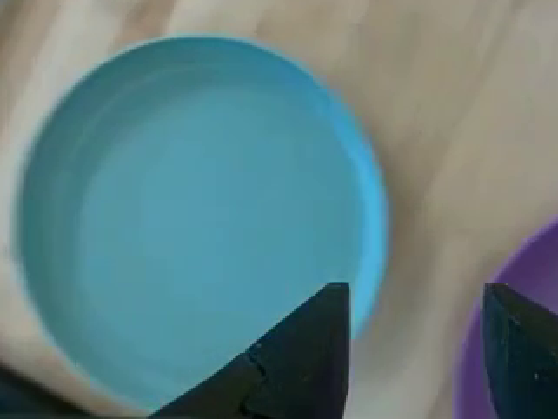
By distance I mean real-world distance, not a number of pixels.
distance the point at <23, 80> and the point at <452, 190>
The point at <452, 190> lies at a distance from the point at <23, 80> of about 24 cm.
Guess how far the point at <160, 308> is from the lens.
The point at <160, 308> sits 30 cm from the camera.
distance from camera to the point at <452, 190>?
In camera coordinates, the point at <452, 190> has a depth of 27 cm.
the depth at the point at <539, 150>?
In camera coordinates, the point at <539, 150> has a depth of 26 cm.
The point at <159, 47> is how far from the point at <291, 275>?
The Euclidean distance from the point at <291, 275> to the point at <159, 47> measures 13 cm.
